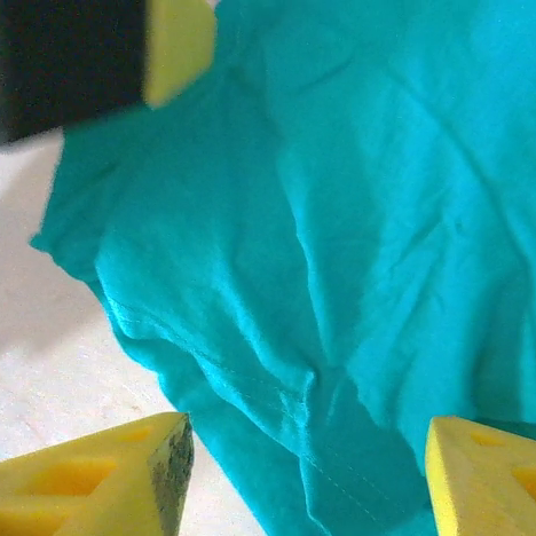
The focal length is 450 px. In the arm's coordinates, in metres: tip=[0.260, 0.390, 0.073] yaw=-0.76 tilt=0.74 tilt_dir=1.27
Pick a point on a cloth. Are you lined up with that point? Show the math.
Cloth: pixel (420, 206)
Where the gripper would land if lowered straight down: (373, 408)
Error right in the picture ~ 0.018 m
Error up in the picture ~ 0.064 m
Picture right, in the arm's axes = (cos(yaw), sin(yaw)) = (cos(-0.76), sin(-0.76)) = (0.725, -0.689)
Picture up, in the arm's axes = (-sin(yaw), cos(yaw)) = (0.689, 0.725)
Move = error right * picture right + error up * picture up = 0.018 * (0.725, -0.689) + 0.064 * (0.689, 0.725) = (0.057, 0.034) m
Goal = tip + move = (0.260, 0.390) + (0.057, 0.034) = (0.317, 0.424) m
Distance to move = sqrt(0.057**2 + 0.034**2) = 0.066 m
Lined up (within 0.02 m)? 0.066 >= 0.02, so no
